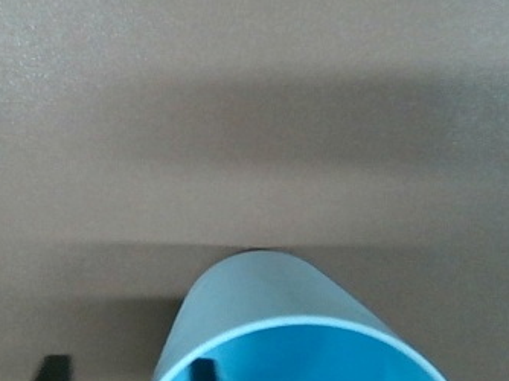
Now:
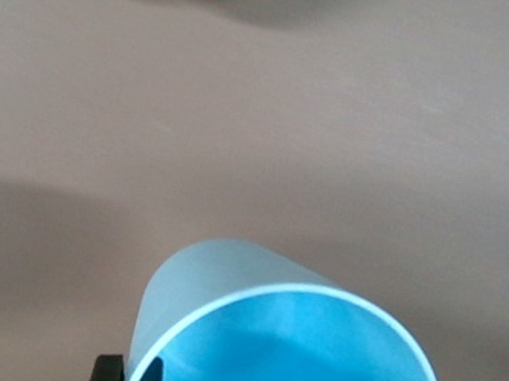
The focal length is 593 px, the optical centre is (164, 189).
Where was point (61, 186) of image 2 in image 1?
out of view
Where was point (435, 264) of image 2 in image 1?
out of view
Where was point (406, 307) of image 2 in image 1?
out of view
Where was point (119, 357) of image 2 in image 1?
on the gripper
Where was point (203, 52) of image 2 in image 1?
out of view
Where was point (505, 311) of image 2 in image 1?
out of view
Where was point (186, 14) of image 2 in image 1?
out of view
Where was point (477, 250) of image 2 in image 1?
out of view
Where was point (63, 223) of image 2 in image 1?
out of view
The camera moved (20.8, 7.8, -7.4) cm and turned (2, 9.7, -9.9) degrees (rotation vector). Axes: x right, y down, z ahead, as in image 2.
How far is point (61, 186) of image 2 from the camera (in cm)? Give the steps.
In image 1: out of view, so can't triangulate
Depth by eye ≈ 30.4 cm
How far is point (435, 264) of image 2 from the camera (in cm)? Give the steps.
In image 1: out of view, so can't triangulate
Depth by eye ≈ 32.9 cm
